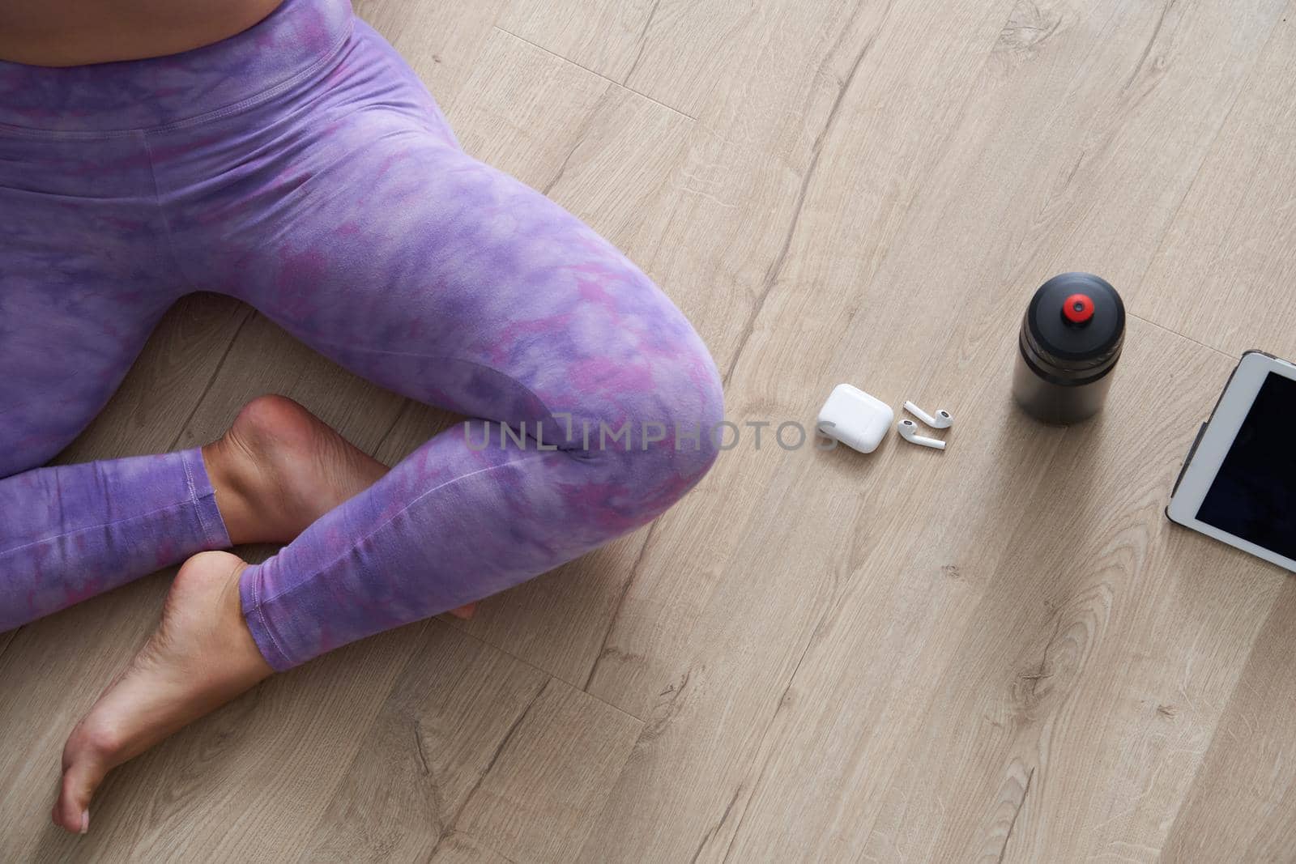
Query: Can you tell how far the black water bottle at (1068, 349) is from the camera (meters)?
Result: approx. 0.970 m
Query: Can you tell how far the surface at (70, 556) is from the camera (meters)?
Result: approx. 1.075 m
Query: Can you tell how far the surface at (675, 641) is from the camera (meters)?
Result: approx. 1.123 m
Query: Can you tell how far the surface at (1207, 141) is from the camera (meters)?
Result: approx. 1.157 m
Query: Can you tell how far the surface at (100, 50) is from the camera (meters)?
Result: approx. 0.954 m
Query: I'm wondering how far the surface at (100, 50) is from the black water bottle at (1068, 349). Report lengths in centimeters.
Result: approx. 66.3 cm
